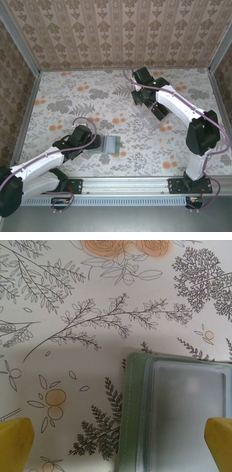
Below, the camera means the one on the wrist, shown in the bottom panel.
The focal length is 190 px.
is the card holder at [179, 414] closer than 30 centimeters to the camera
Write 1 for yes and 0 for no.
1
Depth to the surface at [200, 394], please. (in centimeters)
Maybe 12.9 centimeters.
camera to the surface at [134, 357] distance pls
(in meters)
Around 0.134 meters.
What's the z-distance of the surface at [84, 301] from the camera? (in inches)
About 5.5 inches from the camera.
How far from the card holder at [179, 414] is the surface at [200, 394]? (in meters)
About 0.020 meters apart.
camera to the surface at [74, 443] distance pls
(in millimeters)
It's roughly 123 millimeters from the lens.
